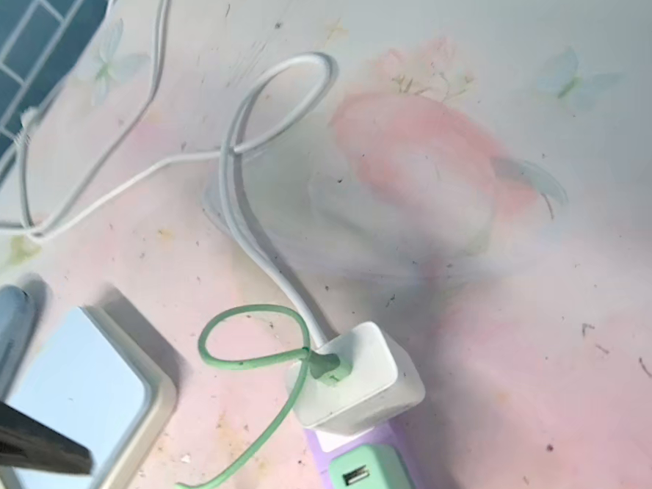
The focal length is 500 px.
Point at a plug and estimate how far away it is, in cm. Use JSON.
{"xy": [345, 406], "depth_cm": 23.1}
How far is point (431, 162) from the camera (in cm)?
34.6
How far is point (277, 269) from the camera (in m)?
0.378
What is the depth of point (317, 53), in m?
0.429
